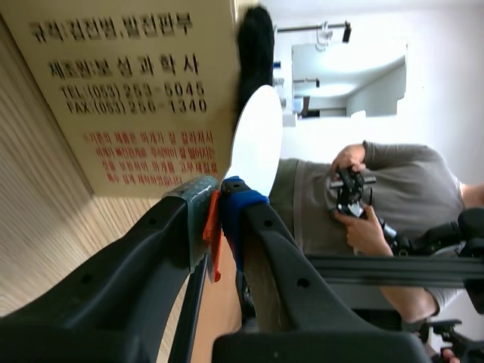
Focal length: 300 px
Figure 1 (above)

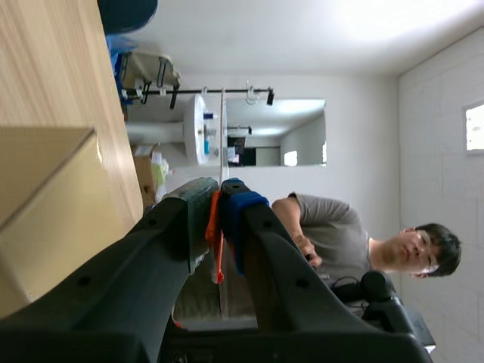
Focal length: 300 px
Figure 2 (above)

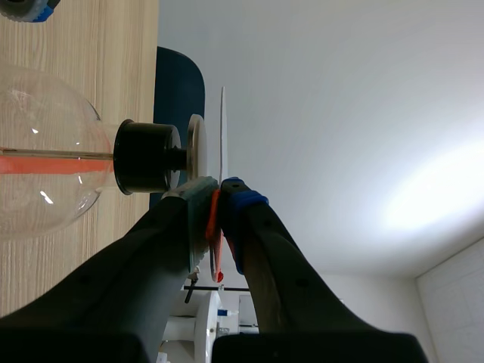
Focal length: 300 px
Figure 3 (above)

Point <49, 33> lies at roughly 252 millimeters from the camera.
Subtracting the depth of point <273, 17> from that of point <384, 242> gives 1103 millimeters.
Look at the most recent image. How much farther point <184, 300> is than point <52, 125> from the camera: 2123 millimeters.
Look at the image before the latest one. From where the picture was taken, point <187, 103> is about 2311 millimeters away.
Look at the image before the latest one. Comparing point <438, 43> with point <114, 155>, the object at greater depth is point <438, 43>.
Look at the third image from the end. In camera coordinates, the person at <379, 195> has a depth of 876 millimeters.
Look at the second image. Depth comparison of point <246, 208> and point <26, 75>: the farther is point <26, 75>.
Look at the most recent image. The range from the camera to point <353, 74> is 1049 millimeters.
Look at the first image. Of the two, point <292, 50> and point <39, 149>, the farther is point <292, 50>.
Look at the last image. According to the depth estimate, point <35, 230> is 143 millimeters from the camera.
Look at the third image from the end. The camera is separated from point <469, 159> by 2279 millimeters.
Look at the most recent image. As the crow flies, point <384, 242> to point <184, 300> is 1529 millimeters.
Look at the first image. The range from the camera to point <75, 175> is 173 millimeters.
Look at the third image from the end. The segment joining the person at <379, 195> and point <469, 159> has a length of 1955 millimeters.
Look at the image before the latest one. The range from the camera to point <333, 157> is 2573 millimeters.
